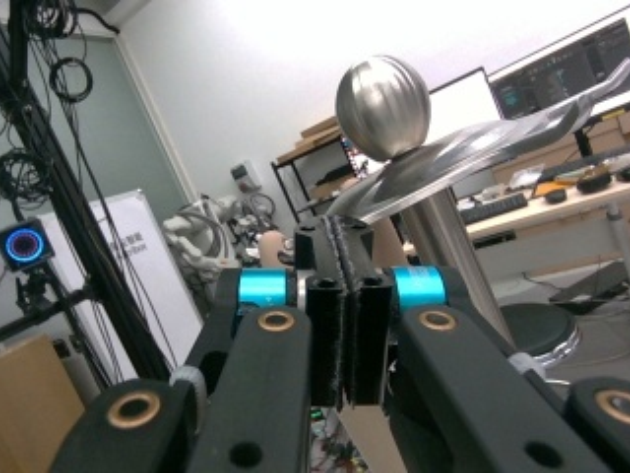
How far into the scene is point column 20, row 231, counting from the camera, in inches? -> The depth is 46.2 in.
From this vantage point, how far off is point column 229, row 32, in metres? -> Depth: 3.338 m.
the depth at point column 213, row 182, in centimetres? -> I'd estimate 373.3 cm.
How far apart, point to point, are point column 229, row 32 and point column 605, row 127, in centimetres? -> Approximately 262.9 cm.
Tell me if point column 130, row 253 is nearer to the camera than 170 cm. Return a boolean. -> false
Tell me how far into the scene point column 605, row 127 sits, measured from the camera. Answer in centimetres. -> The camera is 214.2 cm from point column 605, row 127.
